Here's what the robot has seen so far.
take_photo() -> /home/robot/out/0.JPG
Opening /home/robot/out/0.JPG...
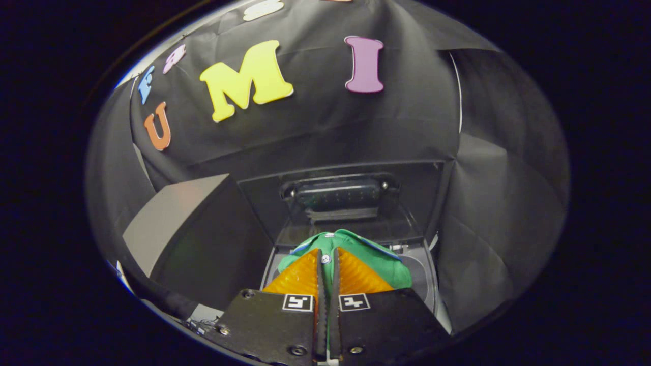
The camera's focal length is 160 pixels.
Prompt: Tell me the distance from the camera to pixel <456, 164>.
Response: The z-distance from the camera to pixel <456, 164> is 48.9 cm.

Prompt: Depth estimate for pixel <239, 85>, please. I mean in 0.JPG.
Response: The range from the camera to pixel <239, 85> is 40.0 cm.

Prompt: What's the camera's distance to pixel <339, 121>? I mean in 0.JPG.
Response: The depth at pixel <339, 121> is 53.9 cm.

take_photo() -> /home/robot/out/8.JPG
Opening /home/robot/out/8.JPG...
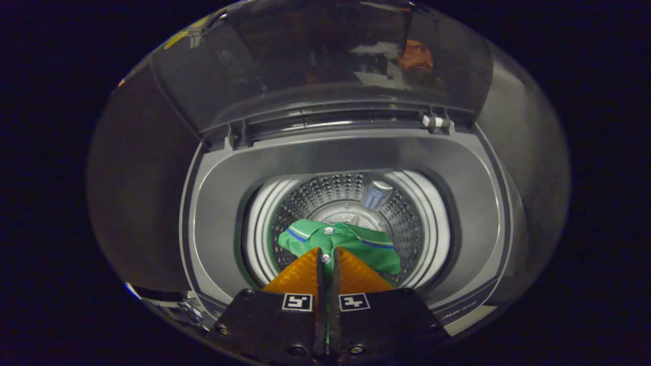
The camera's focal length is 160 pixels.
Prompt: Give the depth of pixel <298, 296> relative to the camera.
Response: Along the camera's viewing axis, pixel <298, 296> is 6.5 cm out.

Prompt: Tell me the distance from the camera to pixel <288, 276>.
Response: The distance between the camera and pixel <288, 276> comes out to 9.6 cm.

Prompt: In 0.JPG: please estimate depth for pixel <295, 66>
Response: The range from the camera to pixel <295, 66> is 39.4 cm.

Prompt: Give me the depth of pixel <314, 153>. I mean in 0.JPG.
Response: The range from the camera to pixel <314, 153> is 61.2 cm.

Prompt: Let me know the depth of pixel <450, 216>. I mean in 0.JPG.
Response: Pixel <450, 216> has a depth from the camera of 54.4 cm.

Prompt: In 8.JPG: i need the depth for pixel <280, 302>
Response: The z-distance from the camera to pixel <280, 302> is 5.8 cm.

